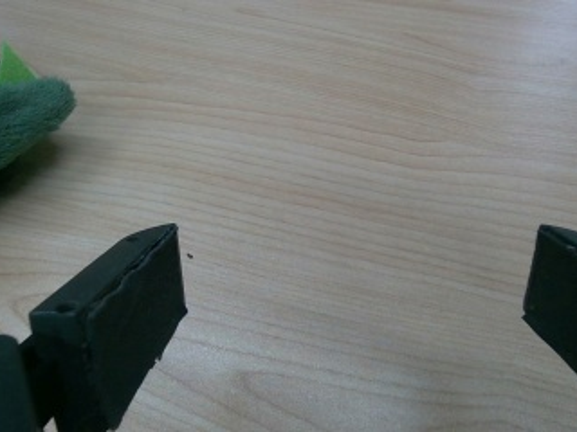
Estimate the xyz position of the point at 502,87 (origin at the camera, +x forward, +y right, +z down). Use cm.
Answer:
(20.4, 11.6, -7.0)

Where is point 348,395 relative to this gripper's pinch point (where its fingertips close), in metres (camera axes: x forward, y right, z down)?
(0.006, 0.001, 0.046)

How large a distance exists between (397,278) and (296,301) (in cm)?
3.7

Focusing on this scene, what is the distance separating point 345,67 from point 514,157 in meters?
0.104

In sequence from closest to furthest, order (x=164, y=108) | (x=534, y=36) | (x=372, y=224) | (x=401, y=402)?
(x=401, y=402) → (x=372, y=224) → (x=164, y=108) → (x=534, y=36)

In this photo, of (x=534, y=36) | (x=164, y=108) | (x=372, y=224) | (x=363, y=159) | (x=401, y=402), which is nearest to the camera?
(x=401, y=402)

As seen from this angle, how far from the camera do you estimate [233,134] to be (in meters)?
0.191

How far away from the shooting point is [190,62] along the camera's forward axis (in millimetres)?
231

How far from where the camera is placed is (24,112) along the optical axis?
163mm

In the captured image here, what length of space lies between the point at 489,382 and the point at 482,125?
124 mm

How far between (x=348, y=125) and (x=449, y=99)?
0.058 metres

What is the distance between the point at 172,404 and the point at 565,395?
11.9cm

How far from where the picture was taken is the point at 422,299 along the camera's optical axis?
0.438 ft

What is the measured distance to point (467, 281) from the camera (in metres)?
0.136

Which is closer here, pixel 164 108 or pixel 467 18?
pixel 164 108

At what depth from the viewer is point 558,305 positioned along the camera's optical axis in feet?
0.241

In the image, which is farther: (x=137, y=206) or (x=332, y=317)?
(x=137, y=206)

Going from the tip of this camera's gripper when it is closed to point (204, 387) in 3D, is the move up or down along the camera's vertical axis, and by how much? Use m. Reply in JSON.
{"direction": "down", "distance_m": 0.044}

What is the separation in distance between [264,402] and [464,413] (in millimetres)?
59

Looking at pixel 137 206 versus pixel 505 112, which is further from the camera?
pixel 505 112

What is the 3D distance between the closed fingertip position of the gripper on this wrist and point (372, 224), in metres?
0.046

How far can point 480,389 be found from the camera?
11.5 cm

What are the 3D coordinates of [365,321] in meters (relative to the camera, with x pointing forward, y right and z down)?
(0.131, 0.026, 0.036)

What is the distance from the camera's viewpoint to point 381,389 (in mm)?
117

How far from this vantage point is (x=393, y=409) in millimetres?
114

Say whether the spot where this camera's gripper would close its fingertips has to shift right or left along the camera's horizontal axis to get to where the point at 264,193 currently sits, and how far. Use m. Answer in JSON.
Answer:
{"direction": "left", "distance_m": 0.027}

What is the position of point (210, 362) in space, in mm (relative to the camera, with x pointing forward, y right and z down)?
(126, -25, 47)
